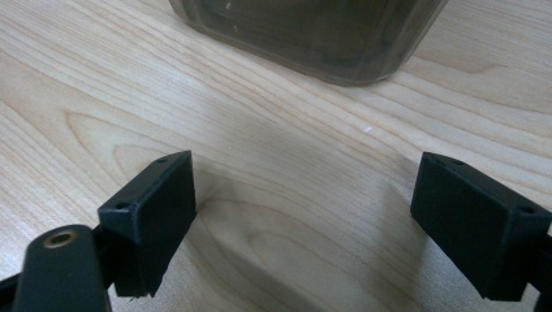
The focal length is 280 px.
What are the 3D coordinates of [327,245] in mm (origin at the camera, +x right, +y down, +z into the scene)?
(17, 30, 95)

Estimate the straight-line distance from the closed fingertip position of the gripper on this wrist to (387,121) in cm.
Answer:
4.4

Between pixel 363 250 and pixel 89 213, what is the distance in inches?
3.84

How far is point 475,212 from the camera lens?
2.59 inches

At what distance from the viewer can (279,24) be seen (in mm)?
116

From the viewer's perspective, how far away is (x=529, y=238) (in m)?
0.06

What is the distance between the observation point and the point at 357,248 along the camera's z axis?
0.10 meters

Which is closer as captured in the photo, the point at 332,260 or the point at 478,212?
the point at 478,212

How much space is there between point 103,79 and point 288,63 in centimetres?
8.7

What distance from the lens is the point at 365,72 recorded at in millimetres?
119

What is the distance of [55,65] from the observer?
136 mm

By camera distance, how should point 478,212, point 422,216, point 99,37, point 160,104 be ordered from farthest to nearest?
point 99,37 > point 160,104 > point 422,216 > point 478,212

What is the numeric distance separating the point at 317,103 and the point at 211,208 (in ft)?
0.20

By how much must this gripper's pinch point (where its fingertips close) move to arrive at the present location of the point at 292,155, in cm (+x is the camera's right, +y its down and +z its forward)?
(-0.2, -0.7, -0.1)

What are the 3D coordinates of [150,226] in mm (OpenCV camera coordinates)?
(-28, 16, 64)

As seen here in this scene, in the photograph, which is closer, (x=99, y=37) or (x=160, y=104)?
(x=160, y=104)

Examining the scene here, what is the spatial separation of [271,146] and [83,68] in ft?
0.33

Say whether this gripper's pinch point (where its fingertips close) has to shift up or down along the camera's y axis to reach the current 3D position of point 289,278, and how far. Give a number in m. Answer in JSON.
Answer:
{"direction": "down", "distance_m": 0.033}

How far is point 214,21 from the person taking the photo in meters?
0.13

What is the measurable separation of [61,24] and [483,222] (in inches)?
7.96

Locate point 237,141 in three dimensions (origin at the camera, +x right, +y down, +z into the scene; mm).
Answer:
(-15, -6, 115)

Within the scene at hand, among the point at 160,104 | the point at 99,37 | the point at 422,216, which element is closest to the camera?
the point at 422,216

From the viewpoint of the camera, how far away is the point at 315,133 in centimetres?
11.6

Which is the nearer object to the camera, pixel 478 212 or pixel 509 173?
pixel 478 212

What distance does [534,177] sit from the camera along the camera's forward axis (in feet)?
0.35

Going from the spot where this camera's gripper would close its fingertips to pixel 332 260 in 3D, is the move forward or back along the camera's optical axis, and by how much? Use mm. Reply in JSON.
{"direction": "back", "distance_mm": 19}

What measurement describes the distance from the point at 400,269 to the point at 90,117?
13.5cm
